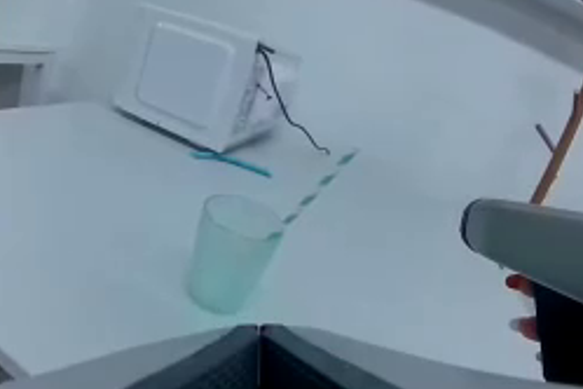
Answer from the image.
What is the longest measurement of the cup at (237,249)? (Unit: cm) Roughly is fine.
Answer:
approx. 12 cm
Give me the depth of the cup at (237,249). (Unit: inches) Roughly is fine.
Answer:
approx. 11 in
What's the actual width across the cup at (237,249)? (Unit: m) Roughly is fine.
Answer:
approx. 0.07 m
